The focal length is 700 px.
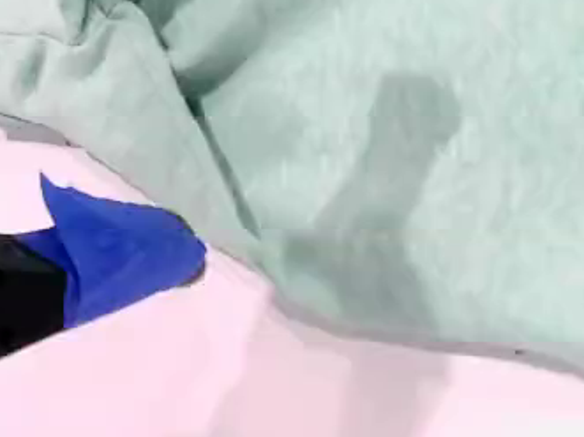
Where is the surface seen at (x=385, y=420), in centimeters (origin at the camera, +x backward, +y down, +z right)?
(-12.5, 3.7, 1.7)

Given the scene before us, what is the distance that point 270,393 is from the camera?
0.456 feet

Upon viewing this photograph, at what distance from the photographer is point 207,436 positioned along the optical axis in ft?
0.474

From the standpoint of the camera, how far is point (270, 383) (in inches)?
5.50

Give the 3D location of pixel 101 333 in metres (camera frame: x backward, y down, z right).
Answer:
(-0.170, 0.029, -0.048)

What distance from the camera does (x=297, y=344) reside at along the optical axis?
0.139 meters

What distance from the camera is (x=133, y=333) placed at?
0.539 ft

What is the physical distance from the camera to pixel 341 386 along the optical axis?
5.17 inches

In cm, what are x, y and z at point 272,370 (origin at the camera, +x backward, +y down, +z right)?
(-14.0, 3.1, -0.4)

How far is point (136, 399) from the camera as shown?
0.518 feet

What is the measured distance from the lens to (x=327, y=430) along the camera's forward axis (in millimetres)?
130

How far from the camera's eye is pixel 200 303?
156mm
